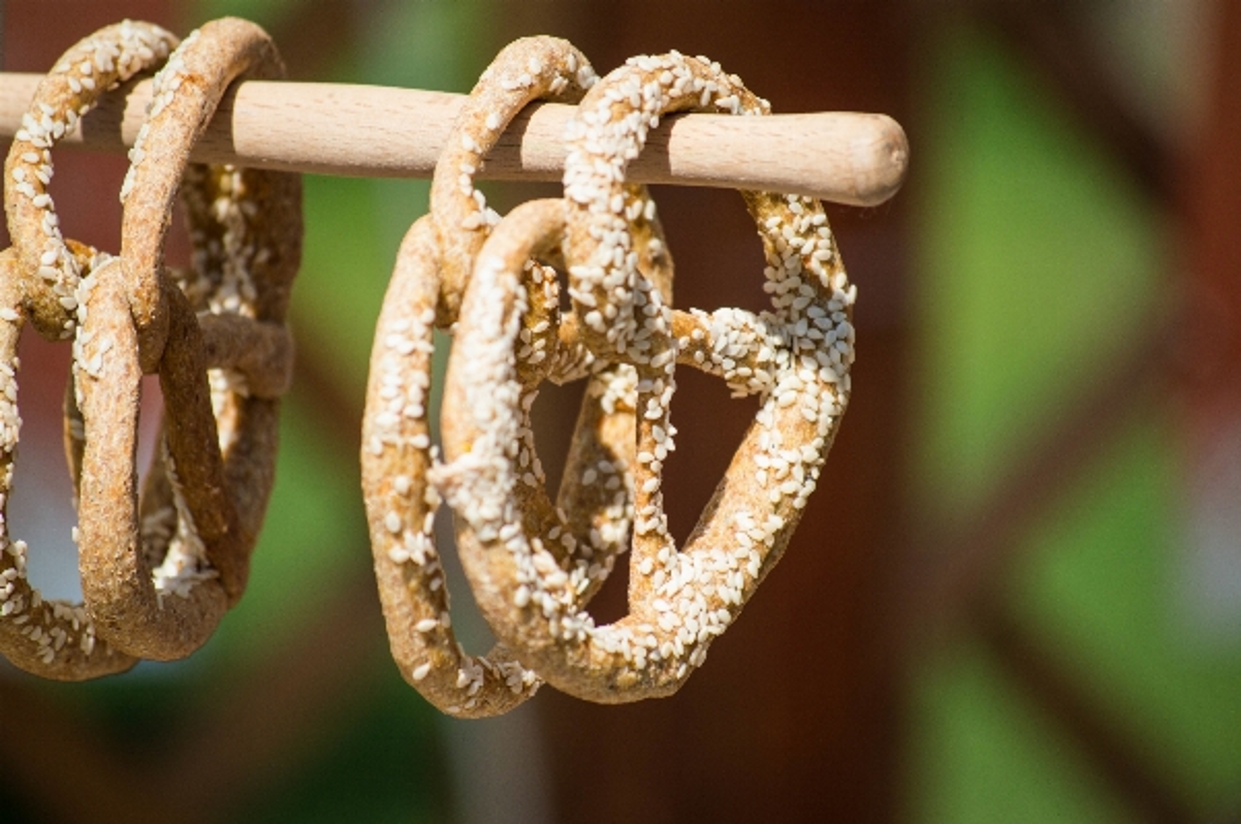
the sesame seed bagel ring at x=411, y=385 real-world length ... 10.0 centimeters
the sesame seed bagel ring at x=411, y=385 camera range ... 27.1 centimeters
